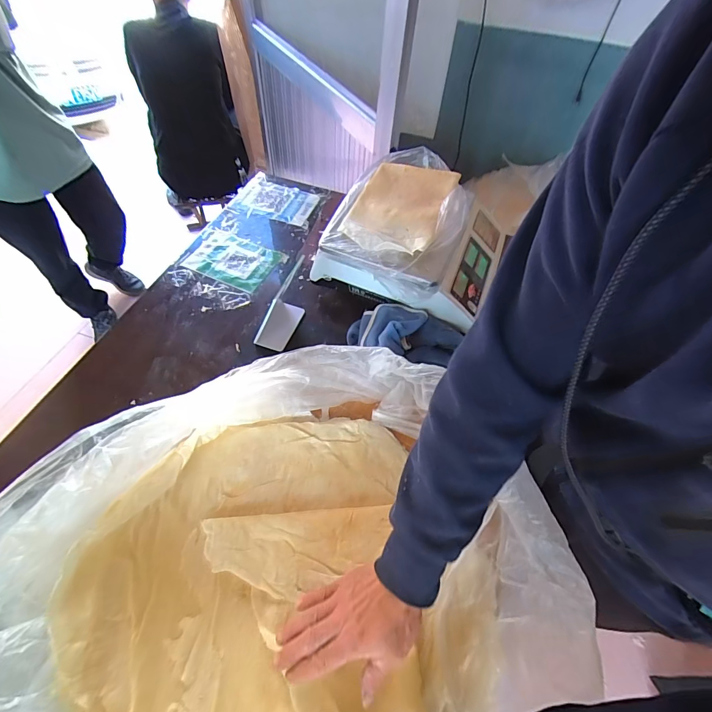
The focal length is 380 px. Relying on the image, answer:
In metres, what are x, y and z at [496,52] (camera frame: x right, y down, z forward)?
(0.421, -0.910, 1.138)

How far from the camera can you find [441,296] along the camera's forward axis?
0.667 metres

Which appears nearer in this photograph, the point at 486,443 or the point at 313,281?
the point at 486,443

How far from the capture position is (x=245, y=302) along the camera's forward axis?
0.758 meters

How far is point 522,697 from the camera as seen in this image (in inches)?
15.86

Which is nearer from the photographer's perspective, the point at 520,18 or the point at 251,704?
the point at 251,704

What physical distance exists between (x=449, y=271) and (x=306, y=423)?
363 millimetres

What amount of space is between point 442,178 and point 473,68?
29.12 inches

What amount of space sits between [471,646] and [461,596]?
49 millimetres

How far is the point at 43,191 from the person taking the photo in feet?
3.534

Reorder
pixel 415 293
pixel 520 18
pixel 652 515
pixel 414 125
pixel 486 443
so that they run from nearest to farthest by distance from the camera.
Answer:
pixel 652 515 → pixel 486 443 → pixel 415 293 → pixel 520 18 → pixel 414 125

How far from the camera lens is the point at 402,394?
1.994 feet

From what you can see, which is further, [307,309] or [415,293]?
[307,309]

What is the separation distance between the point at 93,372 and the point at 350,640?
0.562 metres

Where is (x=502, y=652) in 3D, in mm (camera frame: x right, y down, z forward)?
(166, 336, 429)

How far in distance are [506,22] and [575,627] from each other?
4.525ft

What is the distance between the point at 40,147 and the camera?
1013 mm

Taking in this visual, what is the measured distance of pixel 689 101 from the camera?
164 millimetres

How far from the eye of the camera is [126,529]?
477 mm

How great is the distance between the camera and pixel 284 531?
50.2cm

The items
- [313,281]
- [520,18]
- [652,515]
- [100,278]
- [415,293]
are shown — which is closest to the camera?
[652,515]

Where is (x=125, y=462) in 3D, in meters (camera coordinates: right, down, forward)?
(-0.299, 0.138, 0.492)

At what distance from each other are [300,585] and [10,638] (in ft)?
0.944
